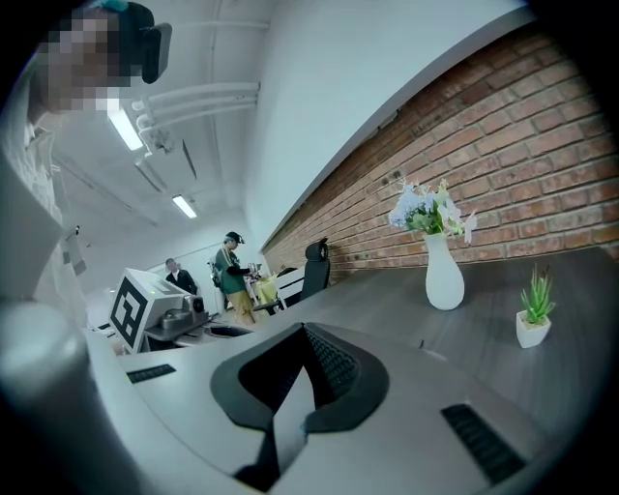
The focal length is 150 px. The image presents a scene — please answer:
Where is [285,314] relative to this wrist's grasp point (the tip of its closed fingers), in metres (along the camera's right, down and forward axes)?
(-0.096, 0.266, 0.590)

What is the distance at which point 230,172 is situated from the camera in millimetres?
2659

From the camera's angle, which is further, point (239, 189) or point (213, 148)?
point (239, 189)

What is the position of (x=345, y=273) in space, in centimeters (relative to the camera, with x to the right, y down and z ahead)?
(31.9, 17.6, 115.0)

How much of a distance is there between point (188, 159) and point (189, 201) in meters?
1.43

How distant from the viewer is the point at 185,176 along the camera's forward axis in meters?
2.13

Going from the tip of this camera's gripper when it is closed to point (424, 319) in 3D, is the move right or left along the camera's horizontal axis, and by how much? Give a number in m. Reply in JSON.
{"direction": "right", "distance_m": 0.312}

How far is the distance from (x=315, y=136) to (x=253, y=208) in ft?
7.70

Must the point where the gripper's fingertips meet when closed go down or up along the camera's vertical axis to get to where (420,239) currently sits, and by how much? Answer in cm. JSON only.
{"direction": "up", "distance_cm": 11.0}

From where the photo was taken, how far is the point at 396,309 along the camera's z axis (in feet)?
1.30

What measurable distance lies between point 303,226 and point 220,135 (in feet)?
6.56

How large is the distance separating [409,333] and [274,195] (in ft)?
5.57

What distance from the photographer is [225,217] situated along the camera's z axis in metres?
4.06

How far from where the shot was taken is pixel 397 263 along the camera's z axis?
71.7cm

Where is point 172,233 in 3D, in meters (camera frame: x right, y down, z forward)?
(-3.987, -0.539, 3.435)

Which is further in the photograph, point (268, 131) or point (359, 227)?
point (268, 131)

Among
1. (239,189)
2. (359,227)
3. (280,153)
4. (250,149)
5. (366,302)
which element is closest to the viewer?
(366,302)

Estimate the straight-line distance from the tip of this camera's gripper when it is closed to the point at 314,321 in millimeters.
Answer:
483

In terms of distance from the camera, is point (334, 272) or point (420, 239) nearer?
point (420, 239)

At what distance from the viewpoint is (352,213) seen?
0.90 meters

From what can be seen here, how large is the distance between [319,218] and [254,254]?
3366 mm

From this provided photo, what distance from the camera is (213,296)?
144.52 inches

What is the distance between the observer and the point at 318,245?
1024 mm

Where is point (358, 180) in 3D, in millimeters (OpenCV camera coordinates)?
(299, -410, 764)

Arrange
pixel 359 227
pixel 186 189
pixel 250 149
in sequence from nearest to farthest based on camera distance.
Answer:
pixel 359 227
pixel 250 149
pixel 186 189

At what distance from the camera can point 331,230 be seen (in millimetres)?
1154

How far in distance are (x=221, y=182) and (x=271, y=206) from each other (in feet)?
6.84
